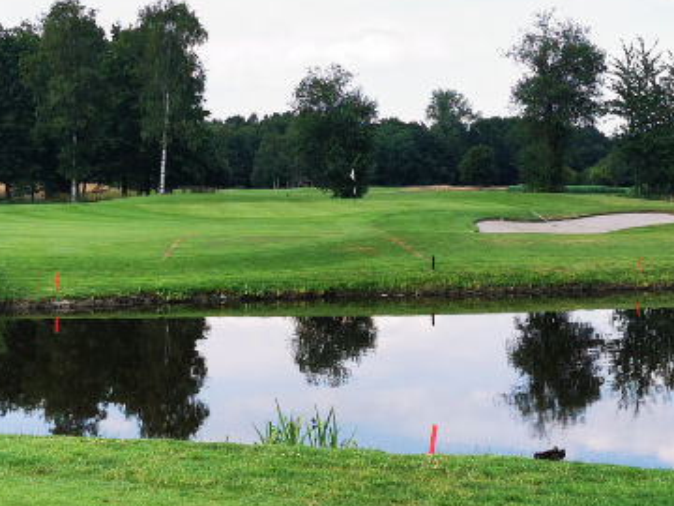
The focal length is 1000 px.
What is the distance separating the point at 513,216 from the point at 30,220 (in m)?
21.7

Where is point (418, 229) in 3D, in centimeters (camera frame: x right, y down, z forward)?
(321, -94, 3992)

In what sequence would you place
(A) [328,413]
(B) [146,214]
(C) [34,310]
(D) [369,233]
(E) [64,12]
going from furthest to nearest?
(E) [64,12] > (B) [146,214] > (D) [369,233] > (C) [34,310] > (A) [328,413]

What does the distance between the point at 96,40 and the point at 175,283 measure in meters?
45.5

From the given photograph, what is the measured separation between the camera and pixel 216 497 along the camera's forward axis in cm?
865

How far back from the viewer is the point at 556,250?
35.3 meters

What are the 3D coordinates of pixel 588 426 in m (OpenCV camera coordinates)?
(3.70, 2.54, 15.06)

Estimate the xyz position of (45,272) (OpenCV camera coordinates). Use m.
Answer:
(-8.65, 0.58, 29.50)

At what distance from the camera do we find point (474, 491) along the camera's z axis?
9.43 meters

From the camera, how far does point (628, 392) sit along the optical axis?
1738 cm

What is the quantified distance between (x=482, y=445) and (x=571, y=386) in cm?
443

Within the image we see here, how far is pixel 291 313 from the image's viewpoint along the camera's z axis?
85.5ft

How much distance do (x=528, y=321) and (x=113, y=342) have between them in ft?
33.6

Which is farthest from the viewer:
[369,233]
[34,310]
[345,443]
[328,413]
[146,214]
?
[146,214]

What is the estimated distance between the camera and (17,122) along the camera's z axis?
246ft

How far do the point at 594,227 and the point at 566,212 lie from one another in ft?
10.0

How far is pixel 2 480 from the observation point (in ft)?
28.7

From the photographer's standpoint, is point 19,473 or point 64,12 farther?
point 64,12

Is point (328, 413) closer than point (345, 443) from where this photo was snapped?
No

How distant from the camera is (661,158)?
71.8 meters

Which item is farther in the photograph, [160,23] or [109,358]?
[160,23]

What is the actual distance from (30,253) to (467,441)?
2174 cm

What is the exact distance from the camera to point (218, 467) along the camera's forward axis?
32.8 ft
